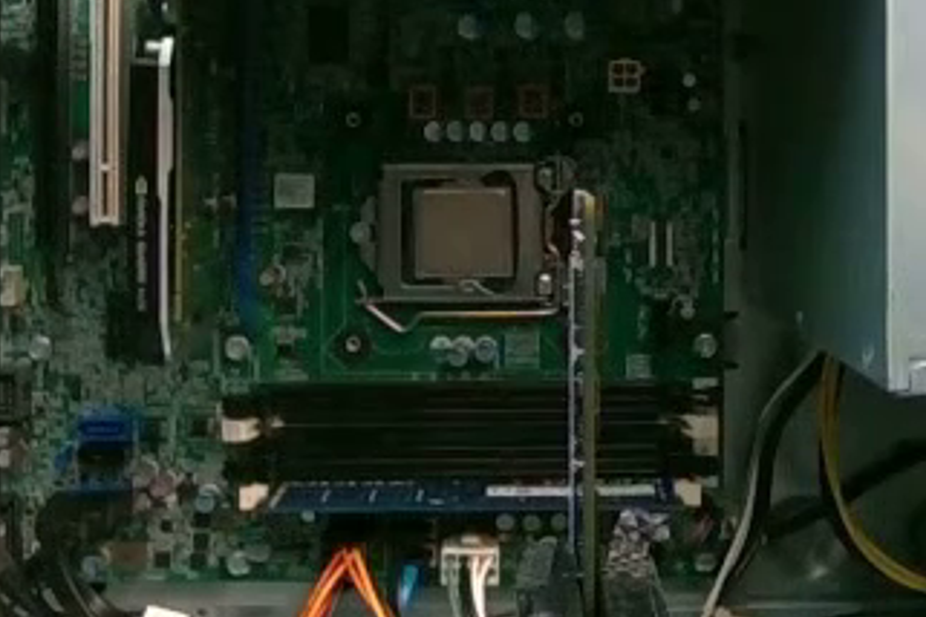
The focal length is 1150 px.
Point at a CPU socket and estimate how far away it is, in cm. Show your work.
Position in the image: (463, 240)
Edge pixels: (376, 234), (543, 234)
Span in pixels = 543 - 376 = 167 px
Actual span ≈ 5.5 cm
Depth = focal length * actual span / span in pixels = 1150 * 5.5 / 167 = 37.9 cm
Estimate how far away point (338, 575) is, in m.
0.350
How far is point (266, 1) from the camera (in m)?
0.385
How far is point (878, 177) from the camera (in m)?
0.250
